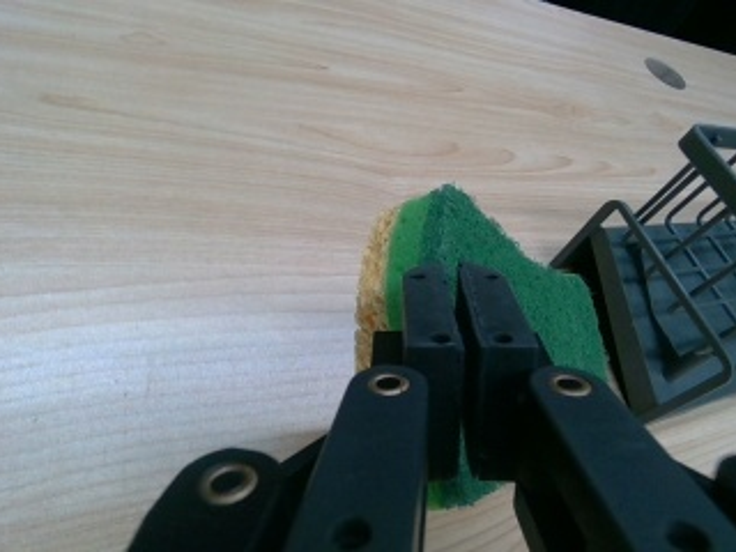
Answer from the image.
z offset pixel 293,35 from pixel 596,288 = 6 cm.
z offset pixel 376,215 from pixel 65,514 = 10 cm.
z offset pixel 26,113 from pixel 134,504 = 7 cm.
